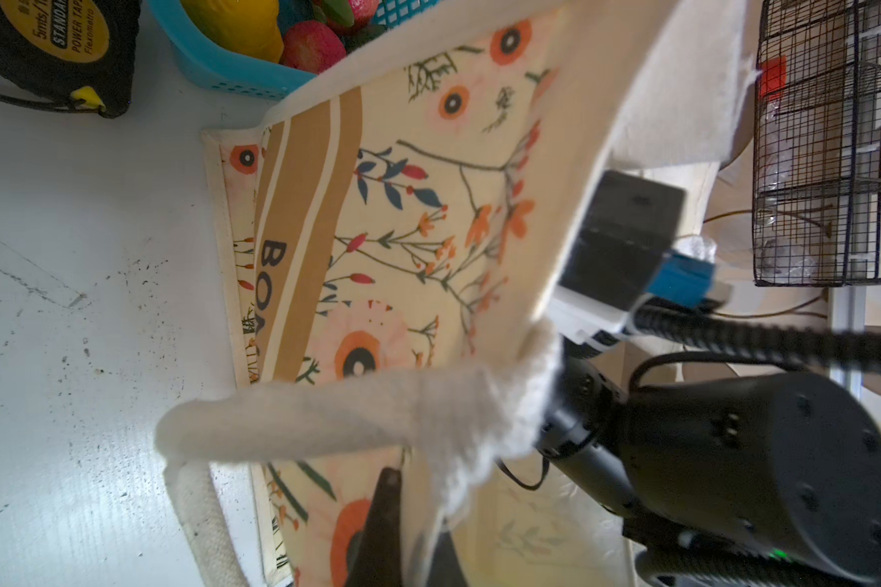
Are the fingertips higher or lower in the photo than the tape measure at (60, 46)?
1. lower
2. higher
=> 1.
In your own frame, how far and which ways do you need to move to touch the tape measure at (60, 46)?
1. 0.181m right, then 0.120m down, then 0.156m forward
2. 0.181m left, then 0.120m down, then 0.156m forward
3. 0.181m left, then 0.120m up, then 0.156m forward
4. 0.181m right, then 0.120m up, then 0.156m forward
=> 3.
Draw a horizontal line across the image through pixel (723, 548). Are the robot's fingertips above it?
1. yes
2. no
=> 1.
